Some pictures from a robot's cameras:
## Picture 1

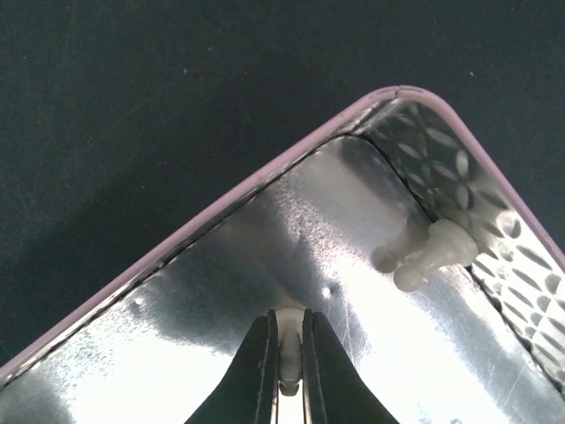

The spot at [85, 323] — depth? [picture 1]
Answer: 11.0 centimeters.
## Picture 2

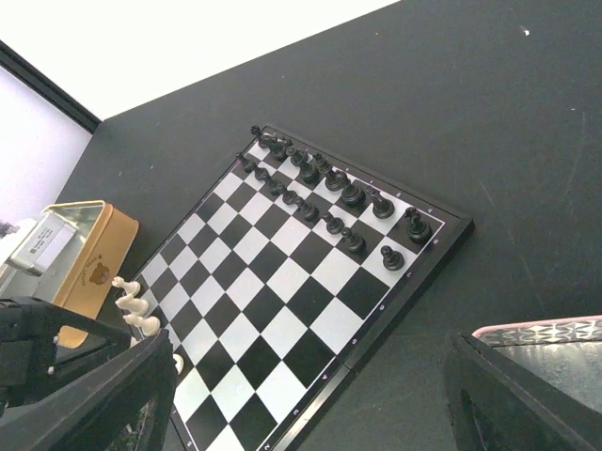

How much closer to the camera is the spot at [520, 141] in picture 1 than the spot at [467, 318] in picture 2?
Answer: 13.0 centimeters.
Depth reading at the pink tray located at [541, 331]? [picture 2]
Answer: 20.1 centimeters.
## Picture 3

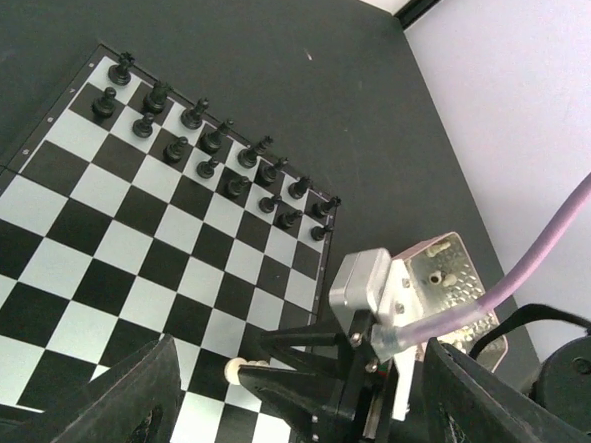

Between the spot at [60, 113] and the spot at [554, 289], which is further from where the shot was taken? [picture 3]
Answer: The spot at [554, 289].
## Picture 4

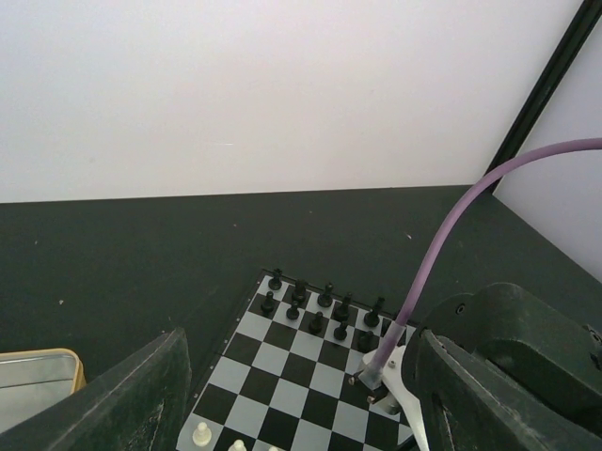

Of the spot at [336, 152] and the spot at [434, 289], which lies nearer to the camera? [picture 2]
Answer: The spot at [434, 289].
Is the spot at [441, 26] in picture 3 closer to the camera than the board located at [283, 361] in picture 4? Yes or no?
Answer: No.
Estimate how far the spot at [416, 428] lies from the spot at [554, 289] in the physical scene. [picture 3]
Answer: 60.4 centimeters.
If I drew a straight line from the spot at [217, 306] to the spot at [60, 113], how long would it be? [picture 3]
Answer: 18.5 centimeters.
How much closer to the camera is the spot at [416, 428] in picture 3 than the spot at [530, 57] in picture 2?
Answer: 12.1 centimeters.
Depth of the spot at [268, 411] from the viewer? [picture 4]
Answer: 34.4 centimeters.
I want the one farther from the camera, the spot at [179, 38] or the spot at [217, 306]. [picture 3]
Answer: The spot at [179, 38].
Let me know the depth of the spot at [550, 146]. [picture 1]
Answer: 12.0 centimeters.
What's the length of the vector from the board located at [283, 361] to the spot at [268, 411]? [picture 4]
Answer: 5.5 centimeters.
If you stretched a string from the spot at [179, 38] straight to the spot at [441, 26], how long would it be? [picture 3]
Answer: 57.4 centimeters.
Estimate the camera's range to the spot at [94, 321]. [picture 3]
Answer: 25.4 centimeters.
